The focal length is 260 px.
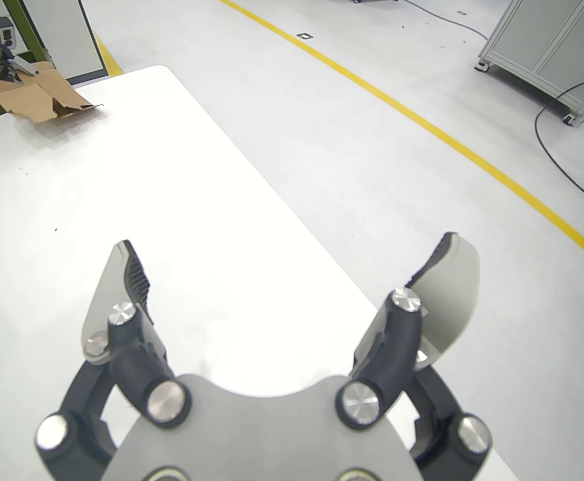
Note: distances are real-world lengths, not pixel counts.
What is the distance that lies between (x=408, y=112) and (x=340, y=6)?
6.224 feet

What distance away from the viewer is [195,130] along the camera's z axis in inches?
18.71

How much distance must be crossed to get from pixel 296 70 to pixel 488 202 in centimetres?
151.3

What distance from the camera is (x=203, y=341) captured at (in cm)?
31.0

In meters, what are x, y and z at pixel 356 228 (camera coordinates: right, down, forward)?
(0.283, -0.057, 1.180)

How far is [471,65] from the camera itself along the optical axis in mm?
2305

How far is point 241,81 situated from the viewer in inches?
63.09

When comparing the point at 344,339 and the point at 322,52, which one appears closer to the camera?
the point at 344,339

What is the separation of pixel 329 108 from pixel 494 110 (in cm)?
140.5

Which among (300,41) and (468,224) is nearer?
(468,224)

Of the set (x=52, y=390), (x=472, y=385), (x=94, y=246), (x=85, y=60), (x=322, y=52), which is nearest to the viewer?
(x=52, y=390)

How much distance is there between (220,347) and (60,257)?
0.26m

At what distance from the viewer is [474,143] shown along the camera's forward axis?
1.65 meters

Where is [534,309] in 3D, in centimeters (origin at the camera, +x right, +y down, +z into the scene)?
(103.1, 29.4, 109.7)

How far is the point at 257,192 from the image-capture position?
1.391ft

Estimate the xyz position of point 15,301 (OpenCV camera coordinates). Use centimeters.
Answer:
(-35.8, 8.1, 29.8)

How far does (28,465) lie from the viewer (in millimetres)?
229

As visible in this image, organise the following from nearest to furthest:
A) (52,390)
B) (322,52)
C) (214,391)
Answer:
(214,391) < (52,390) < (322,52)

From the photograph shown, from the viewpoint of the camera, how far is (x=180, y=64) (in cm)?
158.4

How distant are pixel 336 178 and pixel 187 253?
1.08 m

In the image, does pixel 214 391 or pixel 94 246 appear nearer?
pixel 214 391

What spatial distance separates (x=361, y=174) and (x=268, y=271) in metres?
1.14

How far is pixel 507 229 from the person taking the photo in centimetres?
130.8
